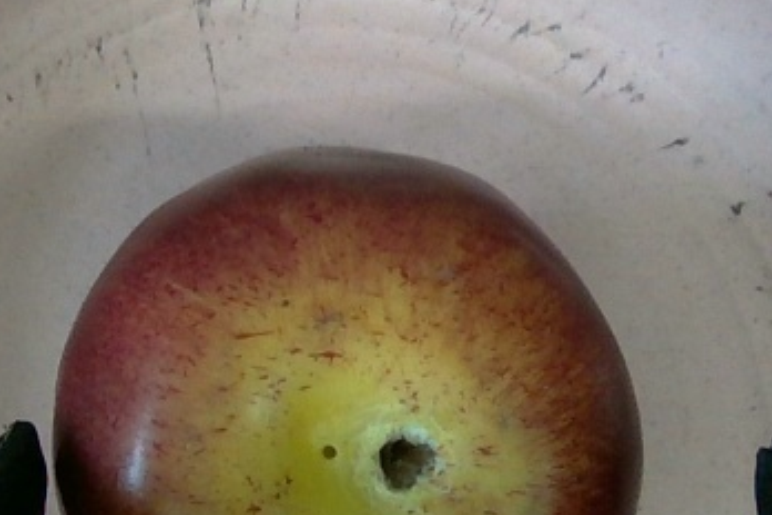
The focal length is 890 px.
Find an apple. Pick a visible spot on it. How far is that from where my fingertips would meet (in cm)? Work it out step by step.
Where the fingertips would meet: at (388, 461), depth ~ 10.2 cm
Apple: at (349, 451), depth ~ 9.1 cm
Ahead = object depth - fingertip depth = 9.1 - 10.2 = -1.1 cm
Right of the fingertips ~ -0.5 cm
Down from the fingertips ~ -0.3 cm
Total distance = sqrt(ahead**2 + right**2 + down**2) = sqrt((-1.1)**2 + (-0.5)**2 + (-0.3)**2) = 1.2 cm
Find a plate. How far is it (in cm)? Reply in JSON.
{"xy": [183, 7], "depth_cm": 18.1}
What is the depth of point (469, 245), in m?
0.098
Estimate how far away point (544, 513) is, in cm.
8.9
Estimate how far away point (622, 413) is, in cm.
9.8
